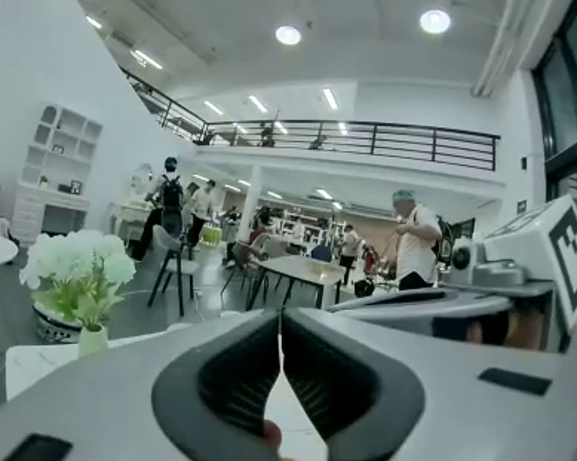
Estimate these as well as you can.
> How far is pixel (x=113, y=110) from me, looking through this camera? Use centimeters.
259.5
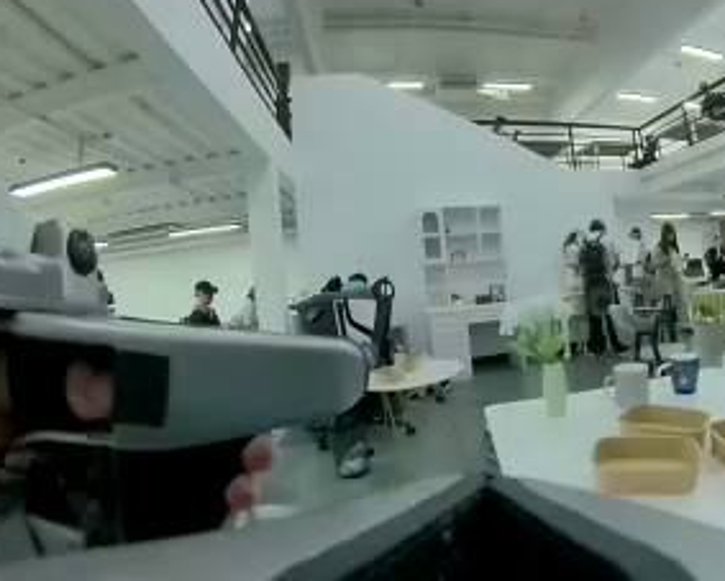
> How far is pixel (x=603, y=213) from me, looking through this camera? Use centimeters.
425.6
